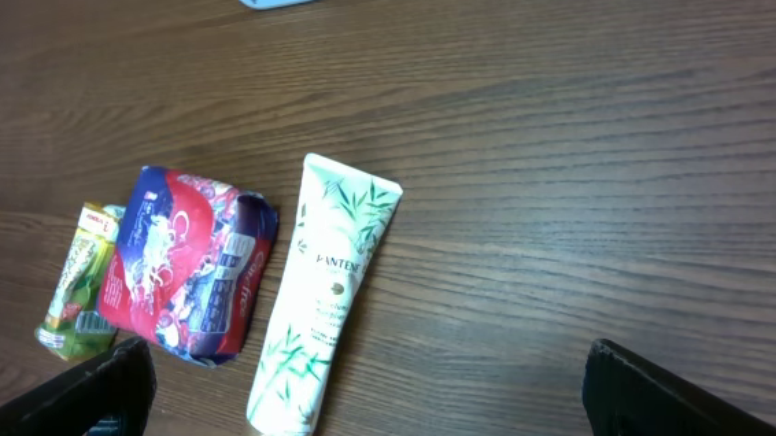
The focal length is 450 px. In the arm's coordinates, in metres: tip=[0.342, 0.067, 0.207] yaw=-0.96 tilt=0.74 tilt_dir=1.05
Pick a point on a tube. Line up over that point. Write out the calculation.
Tube: at (347, 202)
Where the gripper would land: (485, 322)
Offset right in the picture ≈ -0.083 m
Offset up in the picture ≈ 0.079 m
Picture right, in the arm's axes = (cos(yaw), sin(yaw)) = (cos(-0.96), sin(-0.96)) = (0.574, -0.819)
Picture up, in the arm's axes = (-sin(yaw), cos(yaw)) = (0.819, 0.574)
Move = offset right · picture right + offset up · picture up = -0.083 · (0.574, -0.819) + 0.079 · (0.819, 0.574) = (0.017, 0.113) m
New position = tip + move = (0.342, 0.067) + (0.017, 0.113) = (0.359, 0.180) m
Distance to move = √(0.017² + 0.113²) = 0.114 m
Lined up before the move (within 0.02 m)? 0.114 ≥ 0.02, so no
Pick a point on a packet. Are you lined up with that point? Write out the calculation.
Packet: at (76, 332)
Where the gripper would land: (485, 322)
Offset right in the picture ≈ -0.339 m
Offset up in the picture ≈ -0.017 m
Picture right, in the arm's axes = (cos(yaw), sin(yaw)) = (cos(-0.96), sin(-0.96)) = (0.574, -0.819)
Picture up, in the arm's axes = (-sin(yaw), cos(yaw)) = (0.819, 0.574)
Move = offset right · picture right + offset up · picture up = -0.339 · (0.574, -0.819) + (-0.017) · (0.819, 0.574) = (-0.209, 0.268) m
New position = tip + move = (0.342, 0.067) + (-0.209, 0.268) = (0.133, 0.335) m
Distance to move = √((-0.209)² + 0.268²) = 0.340 m
Lined up (within 0.02 m)? 0.340 ≥ 0.02, so no
